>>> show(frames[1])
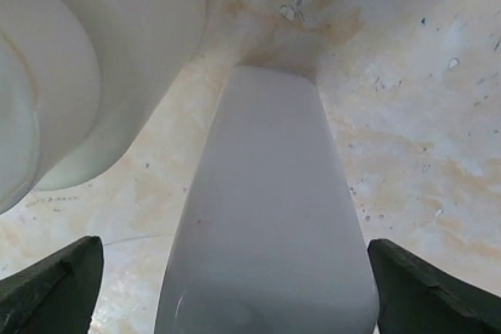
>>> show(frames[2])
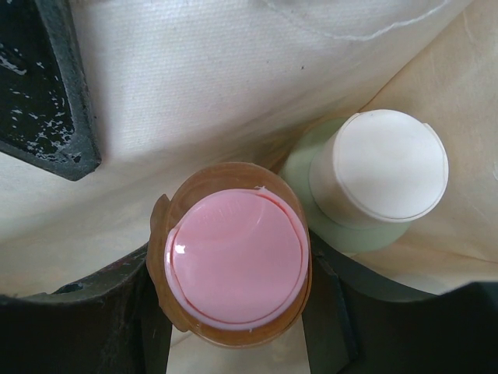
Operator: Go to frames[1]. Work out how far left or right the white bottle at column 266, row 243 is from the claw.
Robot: Right by 0.8 centimeters
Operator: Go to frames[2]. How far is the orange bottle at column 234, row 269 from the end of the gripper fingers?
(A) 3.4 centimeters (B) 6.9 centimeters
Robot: (B)
